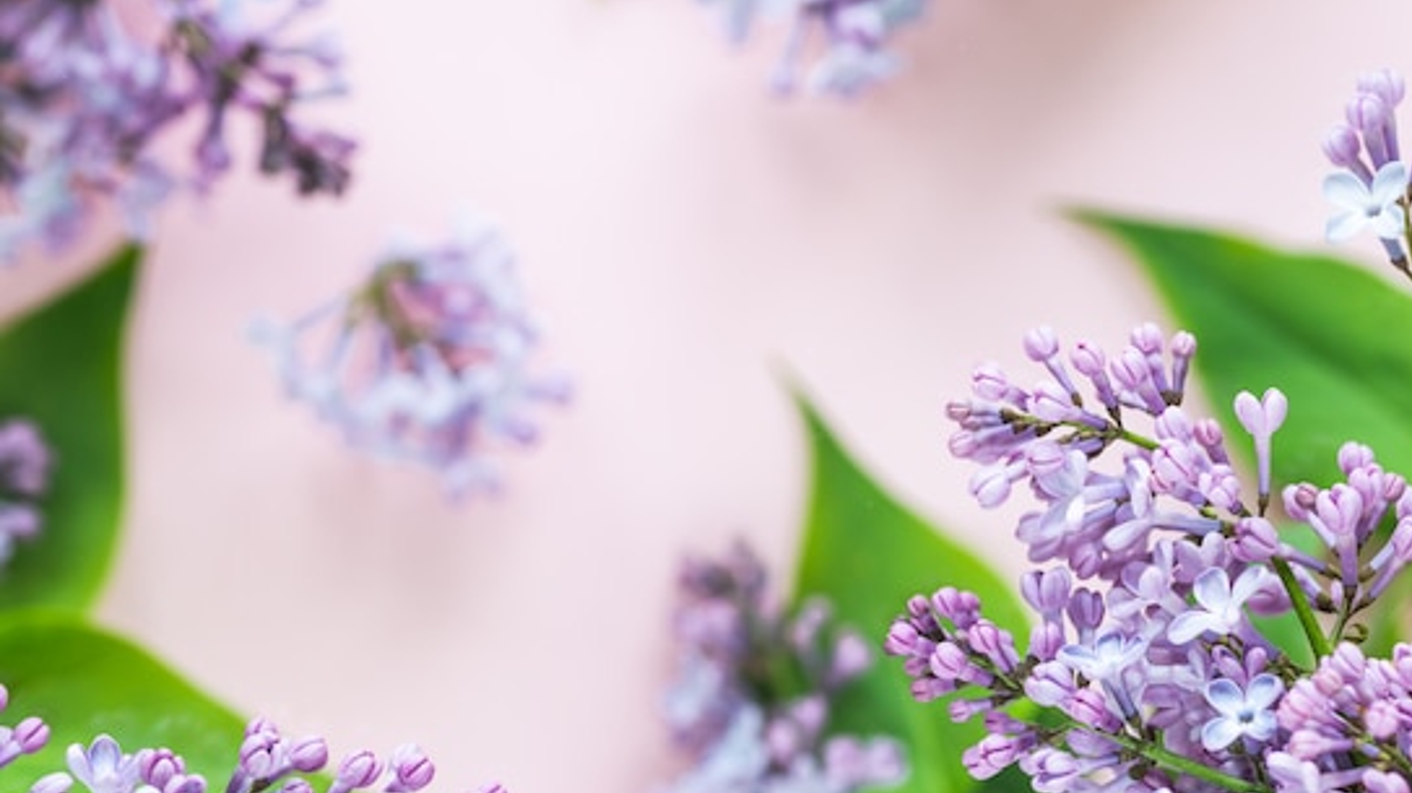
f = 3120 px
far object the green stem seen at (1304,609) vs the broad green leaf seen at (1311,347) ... The broad green leaf.
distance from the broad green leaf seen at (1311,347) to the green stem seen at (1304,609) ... 14 cm.
